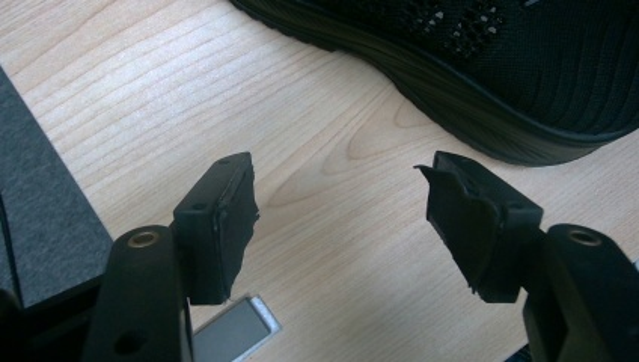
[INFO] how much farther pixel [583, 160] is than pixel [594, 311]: 0.12 m
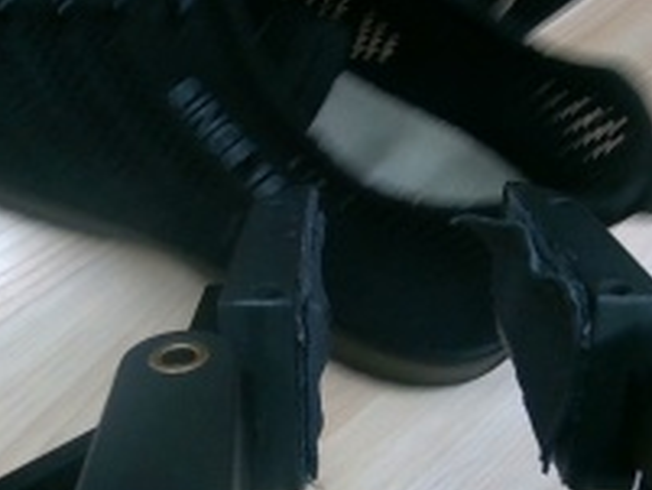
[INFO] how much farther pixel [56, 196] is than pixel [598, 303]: 0.13 m
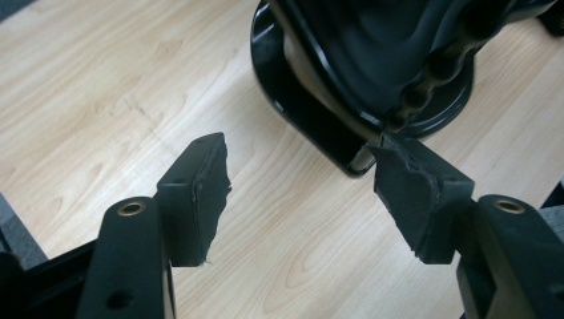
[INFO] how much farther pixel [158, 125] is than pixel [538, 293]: 0.27 m
